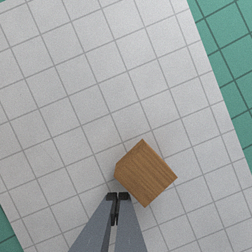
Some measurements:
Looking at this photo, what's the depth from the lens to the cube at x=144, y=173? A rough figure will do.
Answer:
about 12 cm
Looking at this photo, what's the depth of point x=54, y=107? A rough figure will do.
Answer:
about 15 cm
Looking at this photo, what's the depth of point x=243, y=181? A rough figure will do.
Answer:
about 15 cm
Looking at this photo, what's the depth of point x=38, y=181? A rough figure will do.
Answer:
about 15 cm
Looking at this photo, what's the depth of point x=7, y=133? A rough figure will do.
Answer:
about 15 cm
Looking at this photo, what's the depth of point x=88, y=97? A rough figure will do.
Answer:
about 15 cm
